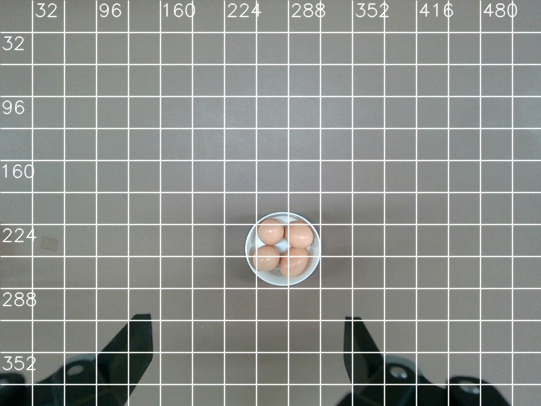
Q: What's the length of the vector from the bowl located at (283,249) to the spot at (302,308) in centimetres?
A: 12.0 centimeters
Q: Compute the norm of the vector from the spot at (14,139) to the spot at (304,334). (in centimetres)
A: 60.2 centimeters
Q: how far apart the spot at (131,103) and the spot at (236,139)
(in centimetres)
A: 18.3 centimeters
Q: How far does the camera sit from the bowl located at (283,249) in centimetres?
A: 54.3 centimeters
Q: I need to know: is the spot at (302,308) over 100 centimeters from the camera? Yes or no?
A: No
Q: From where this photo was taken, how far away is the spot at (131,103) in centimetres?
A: 53.8 centimeters
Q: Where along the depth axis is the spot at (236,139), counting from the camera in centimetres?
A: 54.3 centimeters
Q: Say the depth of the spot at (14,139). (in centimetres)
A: 54.8 centimeters
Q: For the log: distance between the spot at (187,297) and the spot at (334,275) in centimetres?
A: 26.2 centimeters
